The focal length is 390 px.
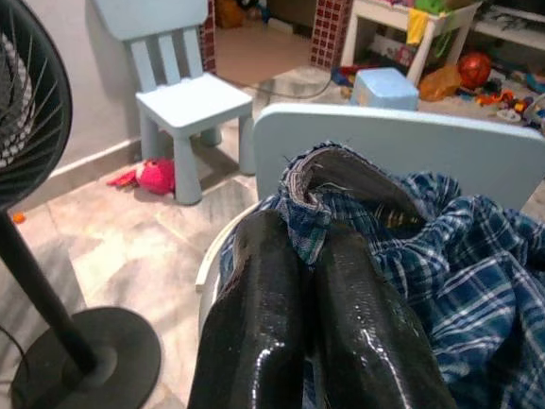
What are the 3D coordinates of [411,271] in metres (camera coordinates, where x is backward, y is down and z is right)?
(-0.125, 0.022, 0.045)

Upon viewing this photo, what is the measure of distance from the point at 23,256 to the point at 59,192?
2.110 ft

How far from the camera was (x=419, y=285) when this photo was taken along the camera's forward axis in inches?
4.99

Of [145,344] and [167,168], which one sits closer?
[145,344]

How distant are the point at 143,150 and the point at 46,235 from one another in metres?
0.387

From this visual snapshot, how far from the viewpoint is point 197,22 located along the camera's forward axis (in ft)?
3.884

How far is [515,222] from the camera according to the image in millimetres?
179

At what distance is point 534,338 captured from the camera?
5.31 inches

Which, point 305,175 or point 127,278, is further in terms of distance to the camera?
point 127,278

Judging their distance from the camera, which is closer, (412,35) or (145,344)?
(145,344)

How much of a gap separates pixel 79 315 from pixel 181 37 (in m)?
0.843

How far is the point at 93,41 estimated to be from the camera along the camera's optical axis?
1044mm

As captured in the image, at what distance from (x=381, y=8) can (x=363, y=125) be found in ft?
4.918

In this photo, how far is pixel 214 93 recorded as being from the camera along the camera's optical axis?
118.0cm

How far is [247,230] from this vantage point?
77 millimetres

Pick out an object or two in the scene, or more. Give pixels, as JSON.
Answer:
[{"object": "white basin", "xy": [215, 257]}]

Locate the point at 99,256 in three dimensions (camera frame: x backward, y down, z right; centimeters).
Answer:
(-102.9, 13.9, -46.1)

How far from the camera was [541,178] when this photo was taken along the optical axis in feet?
1.524
